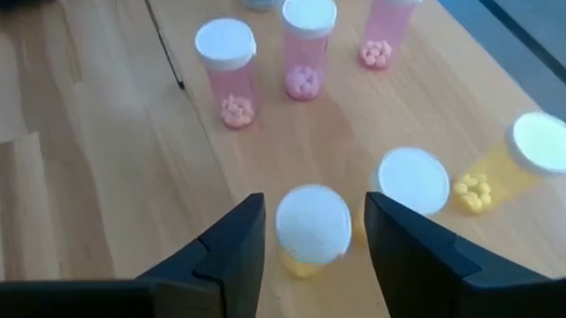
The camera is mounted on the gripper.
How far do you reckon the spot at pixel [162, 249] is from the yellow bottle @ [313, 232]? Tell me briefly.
Close to 242 millimeters.
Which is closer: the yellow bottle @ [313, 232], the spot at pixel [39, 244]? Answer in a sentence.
The nearer one is the yellow bottle @ [313, 232].
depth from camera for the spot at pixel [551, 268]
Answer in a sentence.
It's roughly 175 millimeters from the lens.
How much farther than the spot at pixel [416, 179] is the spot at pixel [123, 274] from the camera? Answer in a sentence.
The gap is 186 millimeters.
